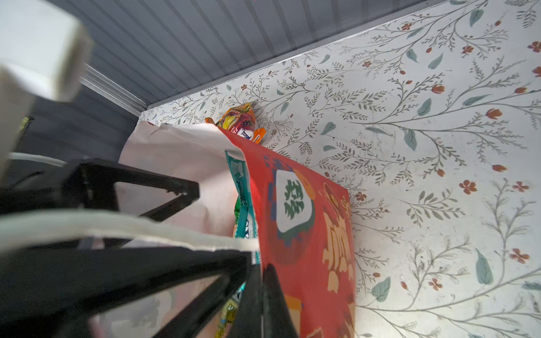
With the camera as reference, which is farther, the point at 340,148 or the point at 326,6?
the point at 326,6

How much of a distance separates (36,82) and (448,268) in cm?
38.2

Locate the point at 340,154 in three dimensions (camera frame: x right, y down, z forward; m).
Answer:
(0.124, -0.025, 0.362)

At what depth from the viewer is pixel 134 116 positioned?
0.781 metres

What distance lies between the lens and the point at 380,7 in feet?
1.380

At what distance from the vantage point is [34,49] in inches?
2.38

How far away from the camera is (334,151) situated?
368mm

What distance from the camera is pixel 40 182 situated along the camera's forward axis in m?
0.096

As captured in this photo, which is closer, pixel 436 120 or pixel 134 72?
pixel 436 120

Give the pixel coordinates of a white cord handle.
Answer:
(143, 231)

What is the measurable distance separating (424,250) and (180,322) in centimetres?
30.7

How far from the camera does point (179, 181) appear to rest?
0.540ft

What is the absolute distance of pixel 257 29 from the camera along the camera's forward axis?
48.3 cm

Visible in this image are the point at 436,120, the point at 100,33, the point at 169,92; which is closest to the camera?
the point at 436,120

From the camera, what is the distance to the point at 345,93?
395mm

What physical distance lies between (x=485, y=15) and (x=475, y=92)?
0.135 meters

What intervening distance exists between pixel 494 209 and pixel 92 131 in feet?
3.215

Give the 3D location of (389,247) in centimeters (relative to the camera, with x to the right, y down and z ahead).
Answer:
(16.5, 10.2, 28.9)
